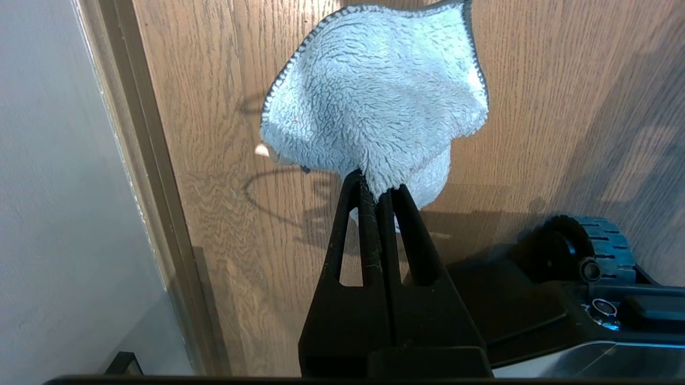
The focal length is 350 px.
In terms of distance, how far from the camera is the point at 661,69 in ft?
1.402

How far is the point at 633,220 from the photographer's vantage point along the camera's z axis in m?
0.543

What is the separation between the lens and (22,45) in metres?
0.284

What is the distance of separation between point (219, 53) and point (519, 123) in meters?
0.398

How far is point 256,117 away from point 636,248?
0.636 metres

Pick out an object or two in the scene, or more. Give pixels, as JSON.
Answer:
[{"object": "cloth", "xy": [374, 101]}]

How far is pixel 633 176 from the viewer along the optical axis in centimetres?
50.4

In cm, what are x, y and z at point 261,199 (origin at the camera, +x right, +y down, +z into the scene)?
(-12.7, 0.2, 53.7)

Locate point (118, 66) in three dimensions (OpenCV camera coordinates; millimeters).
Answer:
(-249, -146, 380)

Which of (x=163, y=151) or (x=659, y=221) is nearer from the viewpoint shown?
(x=163, y=151)

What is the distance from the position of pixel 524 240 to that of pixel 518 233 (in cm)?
1.8

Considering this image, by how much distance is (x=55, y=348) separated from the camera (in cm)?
34.2

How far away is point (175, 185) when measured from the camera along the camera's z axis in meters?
0.523

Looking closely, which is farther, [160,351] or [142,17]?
[160,351]

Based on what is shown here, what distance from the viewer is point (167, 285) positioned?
54.1 cm

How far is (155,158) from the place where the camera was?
464 millimetres

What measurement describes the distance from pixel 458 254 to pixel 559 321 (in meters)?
0.244

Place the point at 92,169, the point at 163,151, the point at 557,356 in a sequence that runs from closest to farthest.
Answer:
the point at 557,356, the point at 92,169, the point at 163,151
